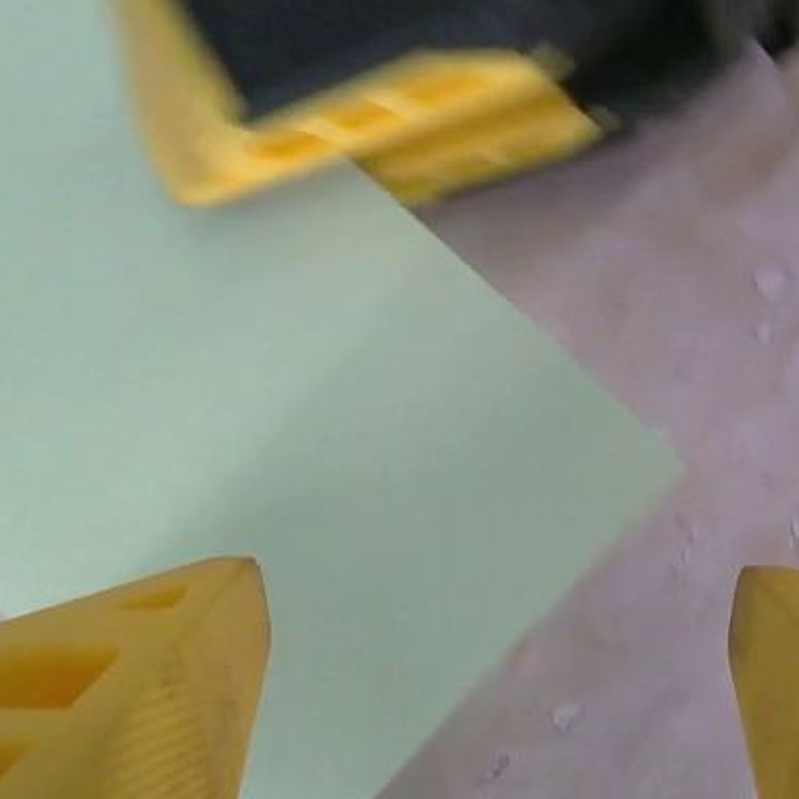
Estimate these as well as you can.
[request] How much approach distance remains between the fingertips and the green paper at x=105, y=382? In mm, please. Leave out the unit.
[reply] 58
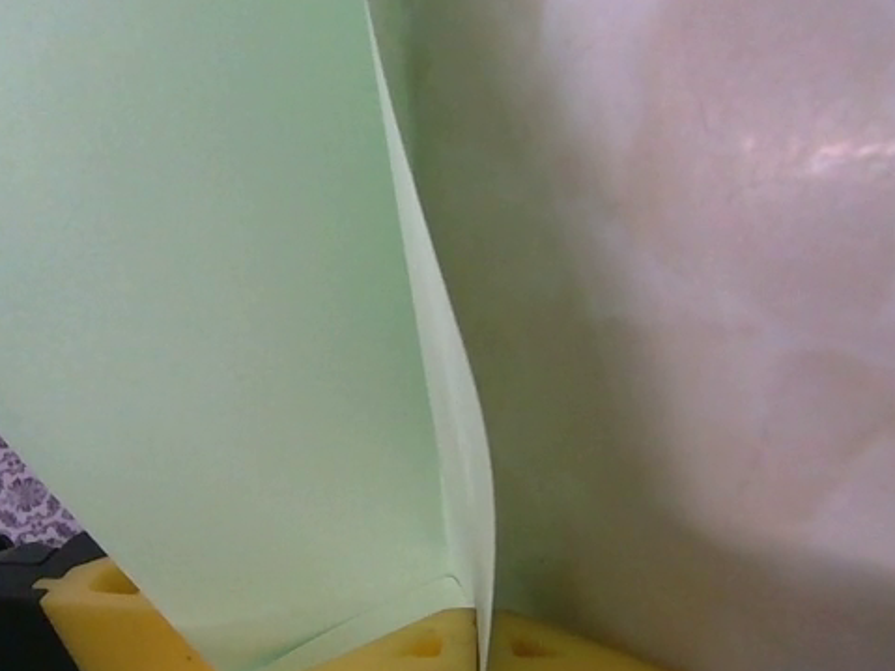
[request] How much approach distance remains between the fingertips and the paper at x=142, y=242? In mm, please. Leave out the unit.
[reply] 13
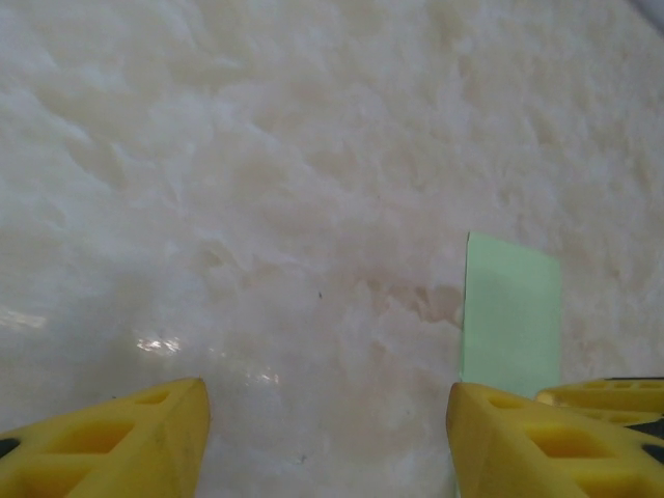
[request] How much approach distance remains between the fingertips and the green paper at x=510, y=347? In mm, please. Leave out the unit.
[reply] 162
